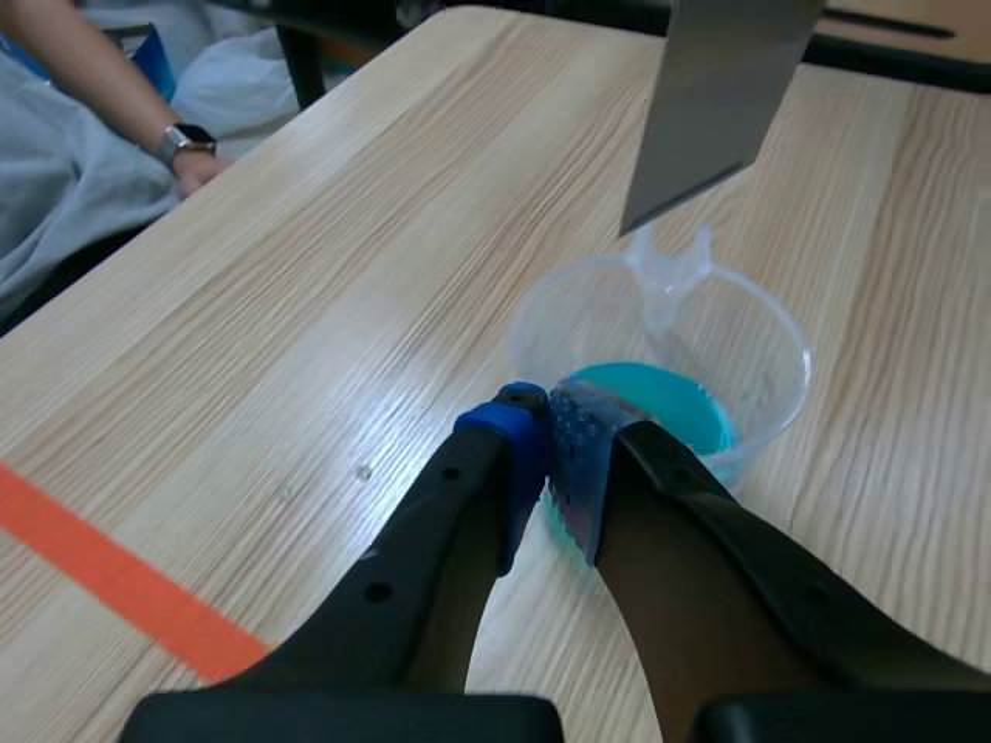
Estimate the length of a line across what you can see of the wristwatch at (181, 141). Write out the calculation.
Physical size ≈ 5.8 cm
Edge pixels: (158, 150), (208, 133)
Size in the image = √((208 - 158)² + (150 - 133)²) = 53 px
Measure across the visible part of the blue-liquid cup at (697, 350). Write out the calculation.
Physical size ≈ 9.0 cm
Edge pixels: (551, 274), (801, 404)
Size in the image = √((801 - 551)² + (404 - 274)²) = 282 px
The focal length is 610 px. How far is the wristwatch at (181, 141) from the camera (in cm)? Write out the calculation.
Distance from the camera = focal length × physical size / size in the image = 610 × 5.8 / 53 = 66.8 cm
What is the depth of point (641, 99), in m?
0.45
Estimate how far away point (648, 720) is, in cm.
20.3
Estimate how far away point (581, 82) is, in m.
0.46
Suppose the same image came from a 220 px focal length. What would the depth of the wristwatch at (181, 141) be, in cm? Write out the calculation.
Distance from the camera = focal length × physical size / size in the image = 220 × 5.8 / 53 = 24.1 cm
